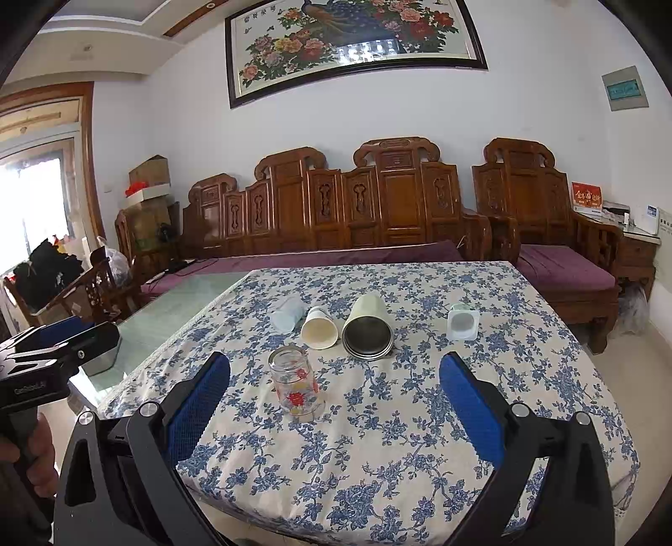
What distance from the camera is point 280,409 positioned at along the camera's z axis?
1.210ft

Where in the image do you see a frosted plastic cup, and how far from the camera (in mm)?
(288, 315), 570 mm

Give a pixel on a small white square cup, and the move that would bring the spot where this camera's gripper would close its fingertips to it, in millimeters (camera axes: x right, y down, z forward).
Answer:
(462, 323), offset (245, 41, 323)

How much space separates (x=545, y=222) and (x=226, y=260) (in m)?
2.149

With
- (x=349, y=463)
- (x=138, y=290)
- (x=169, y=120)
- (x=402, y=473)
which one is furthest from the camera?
(x=169, y=120)

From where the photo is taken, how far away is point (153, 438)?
0.170 feet

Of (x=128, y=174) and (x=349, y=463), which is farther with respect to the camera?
(x=128, y=174)

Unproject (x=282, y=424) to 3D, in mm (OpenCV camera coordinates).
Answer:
(-78, 211, 340)

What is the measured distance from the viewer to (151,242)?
5.513ft

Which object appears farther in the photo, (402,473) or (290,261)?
(290,261)

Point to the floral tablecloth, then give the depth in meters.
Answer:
(377, 453), 0.276 meters

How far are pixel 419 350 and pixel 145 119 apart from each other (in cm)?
306.8

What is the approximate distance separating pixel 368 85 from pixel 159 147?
77.57 inches

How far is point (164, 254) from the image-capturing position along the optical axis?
1.751 meters

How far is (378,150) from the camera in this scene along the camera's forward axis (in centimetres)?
138.9

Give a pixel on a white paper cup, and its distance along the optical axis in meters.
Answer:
(319, 329), 0.500 meters

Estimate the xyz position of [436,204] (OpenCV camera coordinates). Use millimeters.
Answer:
(591, -456, 1369)

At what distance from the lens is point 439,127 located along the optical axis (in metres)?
1.263

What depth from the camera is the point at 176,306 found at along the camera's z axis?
2.661 ft

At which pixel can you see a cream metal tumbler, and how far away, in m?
(368, 329), 0.462 m

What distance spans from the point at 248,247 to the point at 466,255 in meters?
1.417

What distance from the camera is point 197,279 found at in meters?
1.060
